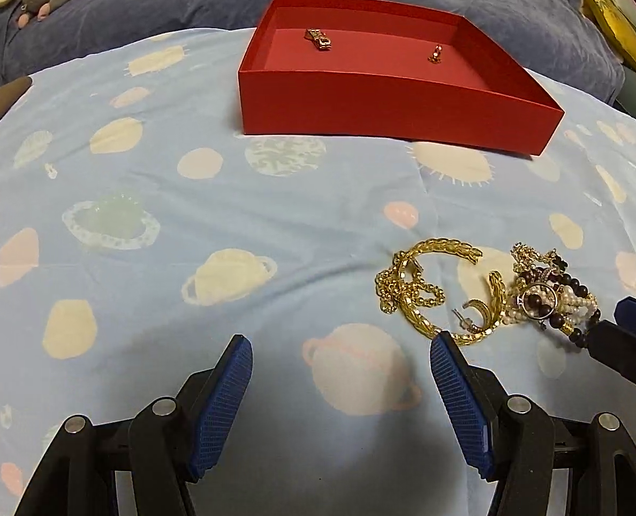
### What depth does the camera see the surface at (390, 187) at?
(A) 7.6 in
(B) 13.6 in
(A)

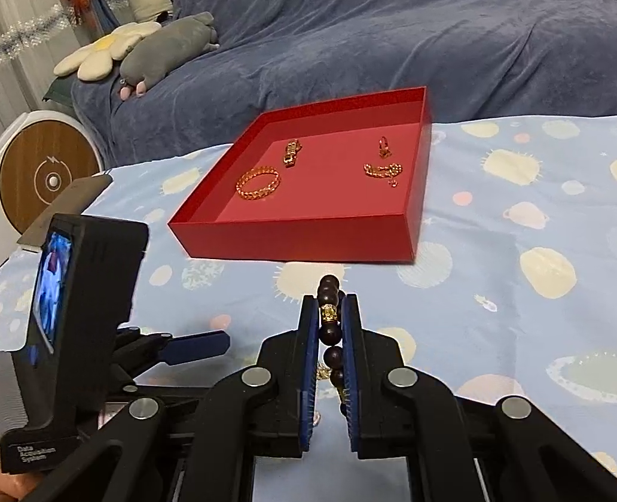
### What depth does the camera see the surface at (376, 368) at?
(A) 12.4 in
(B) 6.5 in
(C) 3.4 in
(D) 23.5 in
(C)

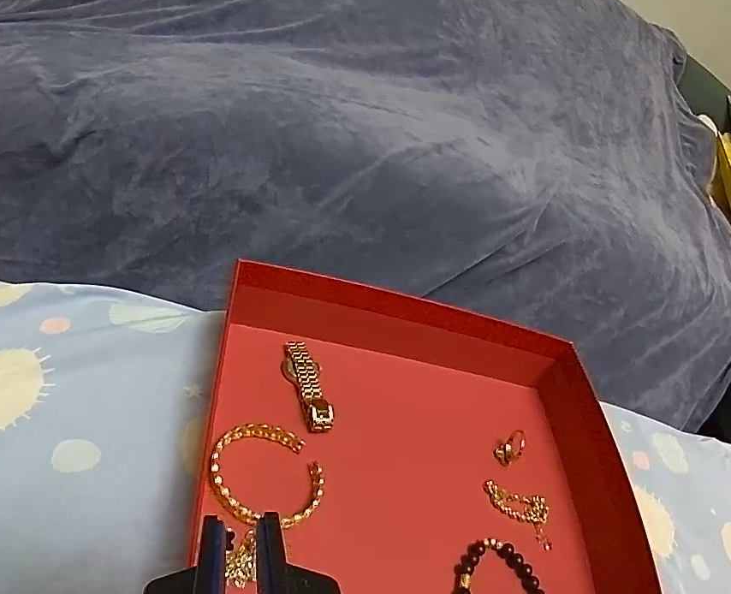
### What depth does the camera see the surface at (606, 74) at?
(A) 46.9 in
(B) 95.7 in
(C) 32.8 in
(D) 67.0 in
(A)

